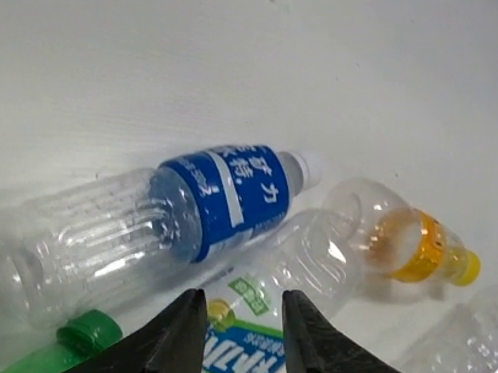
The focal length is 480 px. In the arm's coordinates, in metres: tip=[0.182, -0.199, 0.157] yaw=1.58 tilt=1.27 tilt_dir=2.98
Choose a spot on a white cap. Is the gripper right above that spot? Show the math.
White cap: at (310, 162)
Spot straight below the gripper: (130, 353)
Gap right in the picture ≈ 0.103 m
Gap up in the picture ≈ 0.129 m
Picture right, in the arm's axes = (cos(yaw), sin(yaw)) = (cos(1.58), sin(1.58)) = (-0.009, 1.000)
Picture up, in the arm's axes = (-sin(yaw), cos(yaw)) = (-1.000, -0.009)
Move = gap right × picture right + gap up × picture up = 0.103 × (-0.009, 1.000) + 0.129 × (-1.000, -0.009) = (-0.130, 0.102) m
Goal = tip + move = (0.182, -0.199) + (-0.130, 0.102) = (0.052, -0.097) m
Distance to move = √((-0.130)² + 0.102²) = 0.165 m
Lined up (within 0.02 m)? 0.165 ≥ 0.02, so no
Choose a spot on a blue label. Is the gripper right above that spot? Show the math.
Blue label: at (237, 183)
Spot straight below the gripper: (130, 353)
Gap right in the picture ≈ 0.039 m
Gap up in the picture ≈ 0.090 m
Picture right, in the arm's axes = (cos(yaw), sin(yaw)) = (cos(1.58), sin(1.58)) = (-0.009, 1.000)
Picture up, in the arm's axes = (-sin(yaw), cos(yaw)) = (-1.000, -0.009)
Move = gap right × picture right + gap up × picture up = 0.039 × (-0.009, 1.000) + 0.090 × (-1.000, -0.009) = (-0.090, 0.038) m
Goal = tip + move = (0.182, -0.199) + (-0.090, 0.038) = (0.092, -0.161) m
Distance to move = √((-0.090)² + 0.038²) = 0.098 m
Lined up (within 0.02 m)? 0.098 ≥ 0.02, so no
